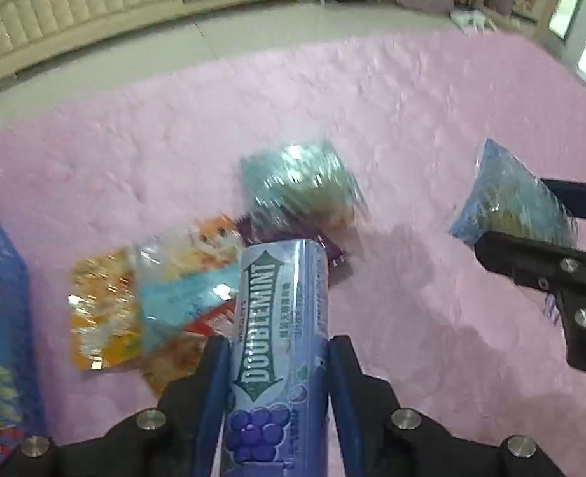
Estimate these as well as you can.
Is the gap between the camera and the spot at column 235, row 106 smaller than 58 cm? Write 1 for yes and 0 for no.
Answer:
1
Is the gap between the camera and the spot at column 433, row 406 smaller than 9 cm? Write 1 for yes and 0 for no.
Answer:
0
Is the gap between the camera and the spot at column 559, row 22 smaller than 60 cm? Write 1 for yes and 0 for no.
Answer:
0
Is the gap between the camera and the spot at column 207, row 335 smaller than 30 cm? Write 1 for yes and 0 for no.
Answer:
1
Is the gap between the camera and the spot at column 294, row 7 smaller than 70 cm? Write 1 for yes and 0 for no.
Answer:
0
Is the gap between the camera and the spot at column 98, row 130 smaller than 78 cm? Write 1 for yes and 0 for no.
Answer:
1
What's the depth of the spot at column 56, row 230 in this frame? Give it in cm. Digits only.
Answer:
29.0
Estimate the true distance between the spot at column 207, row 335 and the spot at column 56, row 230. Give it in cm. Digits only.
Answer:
18.1
